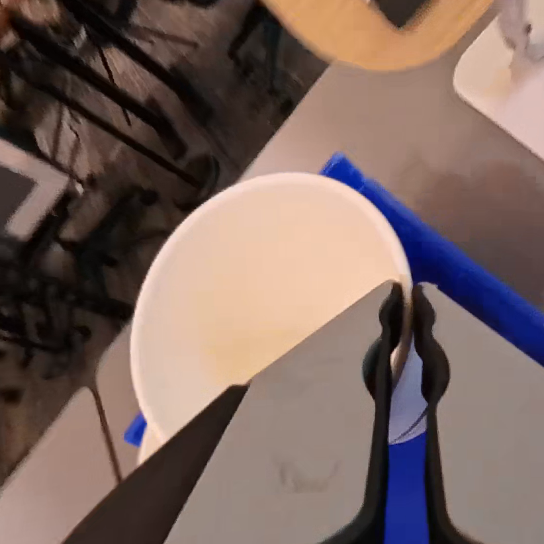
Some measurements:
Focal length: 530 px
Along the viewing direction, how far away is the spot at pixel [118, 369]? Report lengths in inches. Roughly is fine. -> 23 inches
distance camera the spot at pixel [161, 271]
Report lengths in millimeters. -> 179 millimeters
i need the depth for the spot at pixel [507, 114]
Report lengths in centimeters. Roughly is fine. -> 35 centimeters
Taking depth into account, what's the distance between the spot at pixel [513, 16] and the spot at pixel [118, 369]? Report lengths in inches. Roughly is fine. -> 19 inches
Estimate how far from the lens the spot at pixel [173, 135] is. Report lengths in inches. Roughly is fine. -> 99 inches
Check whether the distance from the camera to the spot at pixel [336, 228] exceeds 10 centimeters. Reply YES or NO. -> YES
